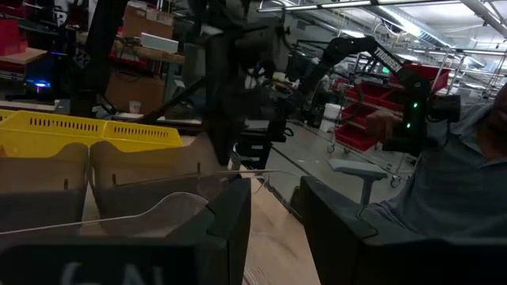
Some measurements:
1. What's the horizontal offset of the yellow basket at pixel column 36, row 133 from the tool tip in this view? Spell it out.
thirty-four centimetres left
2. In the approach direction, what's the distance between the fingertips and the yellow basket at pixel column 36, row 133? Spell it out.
twenty-six centimetres
